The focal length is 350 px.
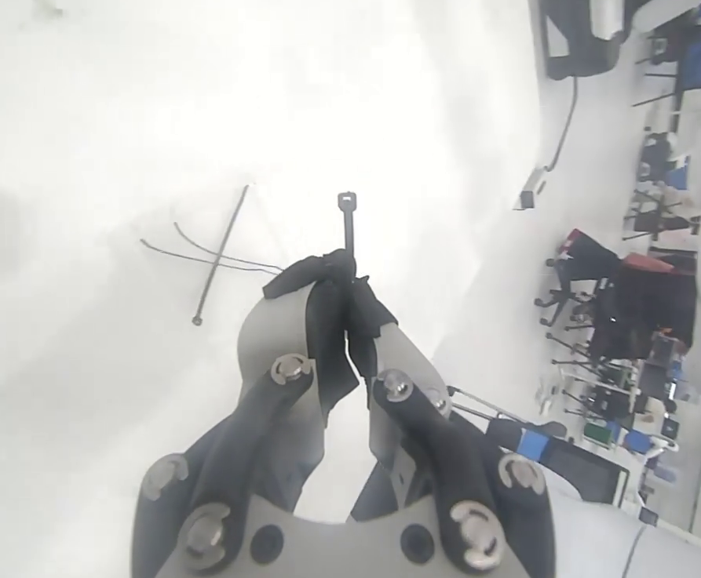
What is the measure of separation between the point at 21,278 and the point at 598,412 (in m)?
5.801

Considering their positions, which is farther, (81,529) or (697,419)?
(697,419)

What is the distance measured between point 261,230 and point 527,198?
2.472 metres

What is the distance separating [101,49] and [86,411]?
0.175m

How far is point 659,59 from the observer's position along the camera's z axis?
3904mm

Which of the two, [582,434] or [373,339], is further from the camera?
[582,434]

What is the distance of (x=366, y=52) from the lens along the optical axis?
0.274 m

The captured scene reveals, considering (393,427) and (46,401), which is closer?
(393,427)

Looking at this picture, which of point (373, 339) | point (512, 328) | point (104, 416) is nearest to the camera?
point (373, 339)

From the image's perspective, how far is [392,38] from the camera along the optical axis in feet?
0.957

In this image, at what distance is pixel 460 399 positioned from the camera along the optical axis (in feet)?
6.769

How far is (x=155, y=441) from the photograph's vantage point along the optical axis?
20.8 centimetres

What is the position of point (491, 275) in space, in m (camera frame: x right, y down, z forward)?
(0.904, -0.081, 2.226)

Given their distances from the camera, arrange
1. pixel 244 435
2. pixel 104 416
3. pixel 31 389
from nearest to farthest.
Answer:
pixel 244 435
pixel 31 389
pixel 104 416

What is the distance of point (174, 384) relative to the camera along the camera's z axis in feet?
0.691

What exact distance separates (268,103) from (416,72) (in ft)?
0.548

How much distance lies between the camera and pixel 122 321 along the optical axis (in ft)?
0.611

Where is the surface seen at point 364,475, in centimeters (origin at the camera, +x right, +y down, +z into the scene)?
(1.5, 20.1, 37.2)

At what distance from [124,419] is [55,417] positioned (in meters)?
0.031

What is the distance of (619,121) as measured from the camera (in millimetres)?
3797

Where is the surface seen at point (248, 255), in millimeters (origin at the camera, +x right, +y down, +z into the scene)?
(-68, -22, 232)

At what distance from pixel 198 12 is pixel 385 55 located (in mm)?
156

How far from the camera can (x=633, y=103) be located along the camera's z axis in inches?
160.01
